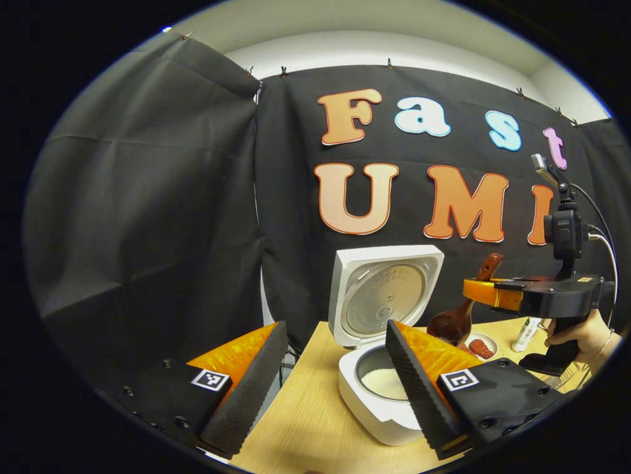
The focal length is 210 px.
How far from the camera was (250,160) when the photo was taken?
83.6 cm

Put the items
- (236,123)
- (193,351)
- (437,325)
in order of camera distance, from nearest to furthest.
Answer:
1. (437,325)
2. (193,351)
3. (236,123)

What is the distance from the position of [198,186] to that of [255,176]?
1.053 ft

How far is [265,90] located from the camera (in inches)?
31.33

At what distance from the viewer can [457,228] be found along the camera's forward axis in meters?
0.66

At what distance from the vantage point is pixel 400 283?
14.30 inches

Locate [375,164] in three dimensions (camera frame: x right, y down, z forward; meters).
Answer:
(0.220, -0.308, 0.722)

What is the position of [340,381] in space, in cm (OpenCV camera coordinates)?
(4.3, 33.3, 33.1)

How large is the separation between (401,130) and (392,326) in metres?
0.81

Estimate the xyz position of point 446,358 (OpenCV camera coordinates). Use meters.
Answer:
(0.067, 0.074, 0.077)

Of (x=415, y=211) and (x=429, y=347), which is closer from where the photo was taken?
(x=429, y=347)

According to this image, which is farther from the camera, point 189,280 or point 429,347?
point 189,280

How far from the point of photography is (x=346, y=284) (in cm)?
31.8

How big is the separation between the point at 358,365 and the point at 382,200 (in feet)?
2.05

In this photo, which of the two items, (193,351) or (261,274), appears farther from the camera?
(261,274)

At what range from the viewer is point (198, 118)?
1.740ft

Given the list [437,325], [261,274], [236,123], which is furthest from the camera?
[261,274]

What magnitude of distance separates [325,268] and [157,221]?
0.67 m

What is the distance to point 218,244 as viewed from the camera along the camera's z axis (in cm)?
69.7

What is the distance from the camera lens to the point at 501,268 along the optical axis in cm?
60.6

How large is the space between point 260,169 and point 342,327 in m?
0.78

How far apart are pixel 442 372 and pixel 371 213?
2.417 ft

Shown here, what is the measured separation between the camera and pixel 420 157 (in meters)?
0.67
